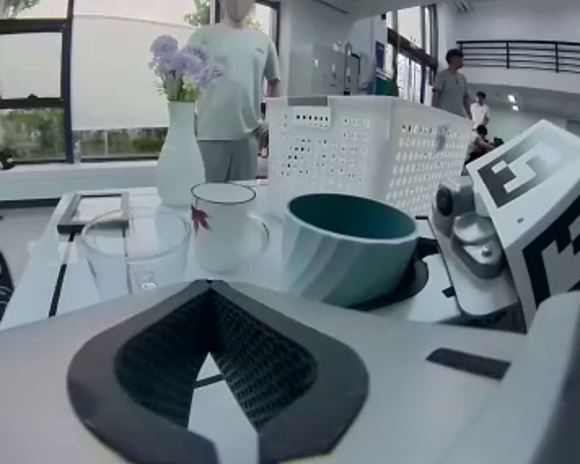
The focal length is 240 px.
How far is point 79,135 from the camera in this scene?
1.793m

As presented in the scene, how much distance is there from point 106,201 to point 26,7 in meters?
2.931

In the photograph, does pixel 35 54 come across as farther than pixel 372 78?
No

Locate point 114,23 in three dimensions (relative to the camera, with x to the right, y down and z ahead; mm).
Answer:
(-1683, -2110, 1471)

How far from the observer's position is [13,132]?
4.339 feet

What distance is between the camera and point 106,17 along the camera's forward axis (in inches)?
54.32

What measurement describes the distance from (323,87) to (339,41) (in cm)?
118.8

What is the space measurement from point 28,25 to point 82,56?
69.0cm

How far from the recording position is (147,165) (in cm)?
223.6

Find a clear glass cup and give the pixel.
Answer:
(127, 241)

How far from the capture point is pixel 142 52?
181.5cm

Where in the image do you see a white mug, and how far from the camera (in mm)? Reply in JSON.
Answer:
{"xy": [225, 215], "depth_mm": 260}

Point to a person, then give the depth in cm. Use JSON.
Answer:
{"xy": [238, 69], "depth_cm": 105.2}

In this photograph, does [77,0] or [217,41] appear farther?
[77,0]

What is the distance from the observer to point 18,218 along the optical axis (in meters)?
1.368

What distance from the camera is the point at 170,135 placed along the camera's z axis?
0.396m

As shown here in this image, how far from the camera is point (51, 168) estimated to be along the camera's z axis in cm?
159.2

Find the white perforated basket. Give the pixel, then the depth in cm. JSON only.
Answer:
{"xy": [355, 148], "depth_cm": 29.2}

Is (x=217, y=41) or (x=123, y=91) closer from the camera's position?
(x=217, y=41)

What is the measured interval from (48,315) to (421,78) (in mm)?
6993

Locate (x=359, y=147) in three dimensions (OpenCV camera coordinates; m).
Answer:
(0.085, -0.095, 0.288)
